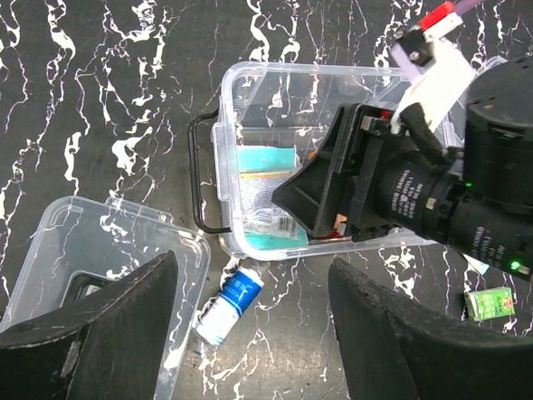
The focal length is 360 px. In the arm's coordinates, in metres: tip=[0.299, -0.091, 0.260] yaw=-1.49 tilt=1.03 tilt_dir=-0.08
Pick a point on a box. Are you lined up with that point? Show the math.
Box: at (103, 240)
Spot straight below the gripper: (197, 268)
Gap right in the picture ~ -0.098 m
Gap up in the picture ~ 0.028 m
Picture right, in the arm's axes = (cos(yaw), sin(yaw)) = (cos(-1.49), sin(-1.49)) = (0.081, -0.997)
Picture up, in the arm's axes = (-sin(yaw), cos(yaw)) = (0.997, 0.081)
Move = gap right * picture right + gap up * picture up = -0.098 * (0.081, -0.997) + 0.028 * (0.997, 0.081) = (0.020, 0.100) m
Goal = tip + move = (0.299, -0.091) + (0.020, 0.100) = (0.319, 0.009) m
Distance to move = sqrt(0.020**2 + 0.100**2) = 0.102 m
Lined up (within 0.02 m)? 0.102 >= 0.02, so no
